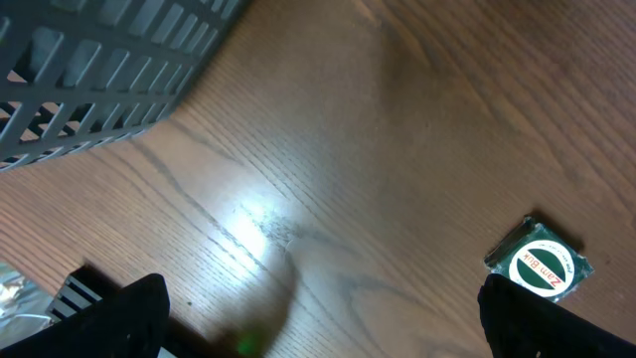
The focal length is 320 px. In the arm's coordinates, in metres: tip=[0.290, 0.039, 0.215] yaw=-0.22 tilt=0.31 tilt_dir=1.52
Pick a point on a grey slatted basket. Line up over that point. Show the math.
Grey slatted basket: pixel (104, 59)
Going straight down, the gripper lands at: (331, 179)
Gap right in the image: about -0.116 m
Gap up in the image: about 0.084 m
Image right, in the arm's axes = (cos(yaw), sin(yaw)) = (cos(-0.22), sin(-0.22)) = (0.976, -0.218)
Image up, in the arm's axes = (-sin(yaw), cos(yaw)) = (0.218, 0.976)
Move = gap right * image right + gap up * image up = -0.116 * (0.976, -0.218) + 0.084 * (0.218, 0.976) = (-0.095, 0.107) m
Target = tip + move = (0.290, 0.039) + (-0.095, 0.107) = (0.195, 0.146) m
Length of the move = sqrt((-0.095)^2 + 0.107^2) = 0.143 m
Lined up before moving (within 0.02 m)? 0.143 >= 0.02, so no
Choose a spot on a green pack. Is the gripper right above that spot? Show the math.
Green pack: pixel (533, 258)
Going straight down, the gripper lands at: (331, 179)
Gap right in the image: about 0.186 m
Gap up in the image: about -0.065 m
Image right, in the arm's axes = (cos(yaw), sin(yaw)) = (cos(-0.22), sin(-0.22)) = (0.976, -0.218)
Image up, in the arm's axes = (-sin(yaw), cos(yaw)) = (0.218, 0.976)
Move = gap right * image right + gap up * image up = 0.186 * (0.976, -0.218) + (-0.065) * (0.218, 0.976) = (0.167, -0.104) m
Target = tip + move = (0.290, 0.039) + (0.167, -0.104) = (0.457, -0.065) m
Length of the move = sqrt(0.167^2 + (-0.104)^2) = 0.197 m
Lined up (within 0.02 m)? 0.197 >= 0.02, so no
